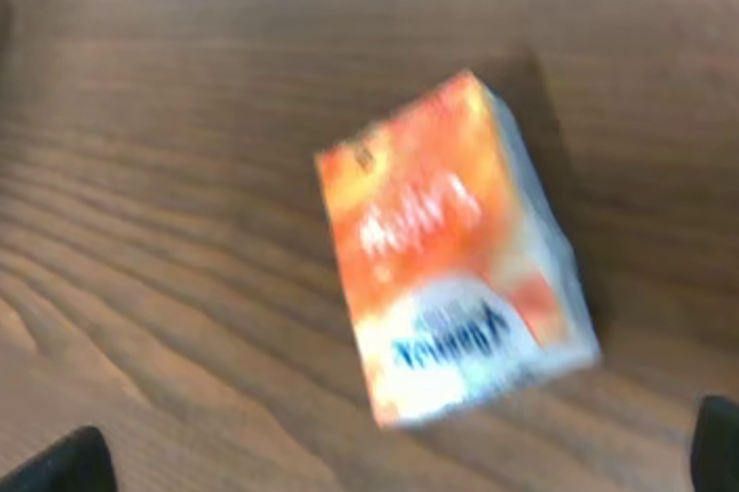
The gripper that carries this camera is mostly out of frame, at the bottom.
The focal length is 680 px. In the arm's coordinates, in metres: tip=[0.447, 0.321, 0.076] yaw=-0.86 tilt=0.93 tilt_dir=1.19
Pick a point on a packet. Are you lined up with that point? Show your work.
Packet: at (457, 260)
Going straight down, the gripper lands at: (566, 478)
Offset right in the image ≈ -0.011 m
Offset up in the image ≈ 0.046 m
Image right, in the arm's axes = (cos(yaw), sin(yaw)) = (cos(-0.86), sin(-0.86)) = (0.652, -0.758)
Image up, in the arm's axes = (-sin(yaw), cos(yaw)) = (0.758, 0.652)
Move = offset right * image right + offset up * image up = -0.011 * (0.652, -0.758) + 0.046 * (0.758, 0.652) = (0.028, 0.038) m
Target = tip + move = (0.447, 0.321) + (0.028, 0.038) = (0.475, 0.359) m
Distance to move = sqrt(0.028^2 + 0.038^2) = 0.047 m
Lined up (within 0.02 m)? 0.047 >= 0.02, so no
